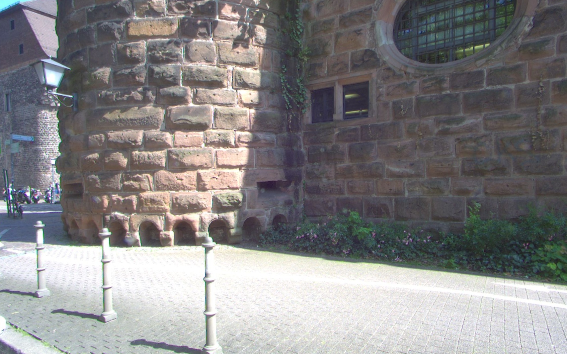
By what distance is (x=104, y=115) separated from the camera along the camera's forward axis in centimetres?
710

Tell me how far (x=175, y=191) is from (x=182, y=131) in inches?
46.8

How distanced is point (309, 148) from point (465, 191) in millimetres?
3548

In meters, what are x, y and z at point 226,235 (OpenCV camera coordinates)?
(-1.28, 1.27, 7.45)

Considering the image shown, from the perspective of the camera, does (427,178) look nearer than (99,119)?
Yes

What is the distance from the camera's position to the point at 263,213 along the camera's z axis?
7.32m

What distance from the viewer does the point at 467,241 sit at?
613 cm

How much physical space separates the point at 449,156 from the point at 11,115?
47.6 m

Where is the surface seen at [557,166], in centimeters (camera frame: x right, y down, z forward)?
(464, -18, 541)

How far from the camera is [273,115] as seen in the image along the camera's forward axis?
751cm

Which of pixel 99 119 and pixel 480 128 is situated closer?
pixel 480 128

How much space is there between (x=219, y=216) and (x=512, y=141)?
5761 millimetres

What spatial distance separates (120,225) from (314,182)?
4474 mm

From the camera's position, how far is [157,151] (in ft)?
22.4

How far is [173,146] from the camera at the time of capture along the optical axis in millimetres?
6905

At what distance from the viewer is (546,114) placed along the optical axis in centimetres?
554

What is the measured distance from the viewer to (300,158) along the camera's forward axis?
26.2 feet

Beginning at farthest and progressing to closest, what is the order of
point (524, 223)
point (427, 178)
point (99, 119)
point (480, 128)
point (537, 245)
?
point (99, 119) > point (427, 178) > point (480, 128) > point (524, 223) > point (537, 245)

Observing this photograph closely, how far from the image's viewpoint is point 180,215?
22.5ft

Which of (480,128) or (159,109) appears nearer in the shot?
(480,128)

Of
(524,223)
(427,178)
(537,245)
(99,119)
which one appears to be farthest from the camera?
(99,119)

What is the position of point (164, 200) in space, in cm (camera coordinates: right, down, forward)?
(-243, 46, 683)

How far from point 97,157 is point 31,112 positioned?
126ft
